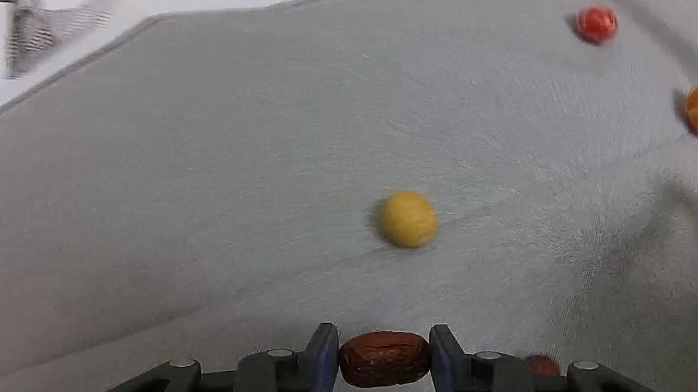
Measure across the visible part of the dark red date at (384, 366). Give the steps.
Physical size ≈ 1.7 cm
Edge pixels: (381, 331), (386, 386)
Size in the image = √((386 − 381)² + (386 − 331)²) = 55 px
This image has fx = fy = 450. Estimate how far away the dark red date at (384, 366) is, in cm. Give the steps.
Distance from the camera = focal length × physical size / size in the image = 450 × 1.7 / 55 = 13.9 cm
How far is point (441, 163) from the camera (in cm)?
24.1
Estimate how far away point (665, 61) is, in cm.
29.5
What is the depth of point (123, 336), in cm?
19.0
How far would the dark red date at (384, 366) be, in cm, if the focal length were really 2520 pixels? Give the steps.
Distance from the camera = focal length × physical size / size in the image = 2520 × 1.7 / 55 = 77.9 cm
